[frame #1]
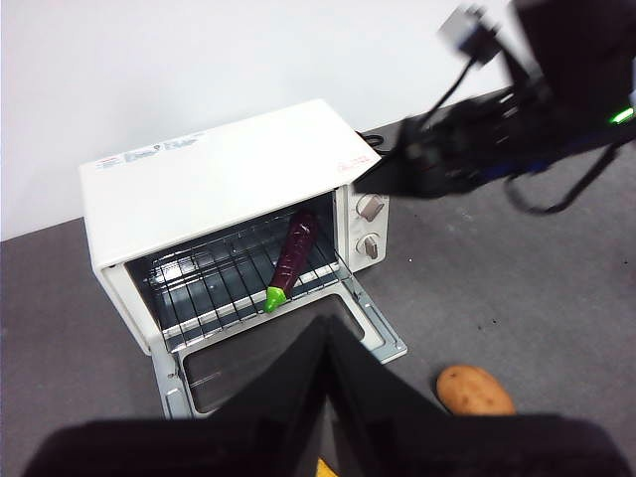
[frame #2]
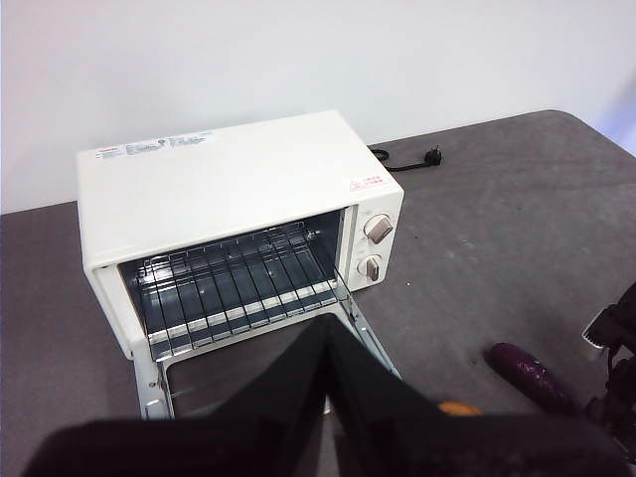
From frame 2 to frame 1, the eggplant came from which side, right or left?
Right
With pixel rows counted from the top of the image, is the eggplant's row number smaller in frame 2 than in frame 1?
No
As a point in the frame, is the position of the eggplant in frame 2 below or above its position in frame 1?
Below
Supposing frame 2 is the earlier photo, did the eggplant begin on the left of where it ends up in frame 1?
No
